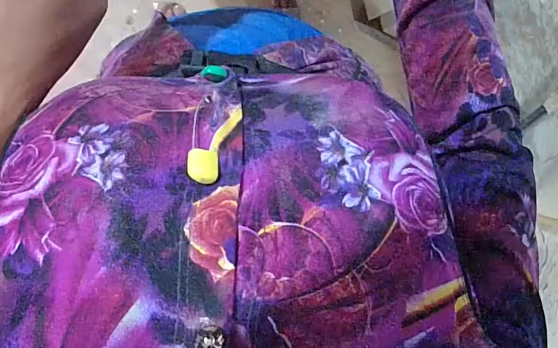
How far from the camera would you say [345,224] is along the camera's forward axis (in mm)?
165

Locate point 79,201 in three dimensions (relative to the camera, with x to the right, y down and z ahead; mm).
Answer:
(-80, 11, 151)

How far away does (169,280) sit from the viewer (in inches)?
5.68

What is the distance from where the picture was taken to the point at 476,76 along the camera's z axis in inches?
8.95

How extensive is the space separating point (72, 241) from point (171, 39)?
0.625 ft

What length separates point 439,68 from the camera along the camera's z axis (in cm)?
23.7

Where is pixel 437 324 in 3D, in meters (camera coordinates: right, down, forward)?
(0.070, 0.059, 0.152)

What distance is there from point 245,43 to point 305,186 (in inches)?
5.75

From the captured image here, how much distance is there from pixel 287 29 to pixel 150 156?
0.191m

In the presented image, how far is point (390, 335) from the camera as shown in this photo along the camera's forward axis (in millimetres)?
150

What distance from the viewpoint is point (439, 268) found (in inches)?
6.51

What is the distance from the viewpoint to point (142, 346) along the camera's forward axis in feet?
0.430

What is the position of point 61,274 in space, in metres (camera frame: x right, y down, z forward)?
(-0.081, 0.039, 0.137)

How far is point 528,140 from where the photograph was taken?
437 mm

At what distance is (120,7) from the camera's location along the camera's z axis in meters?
1.063
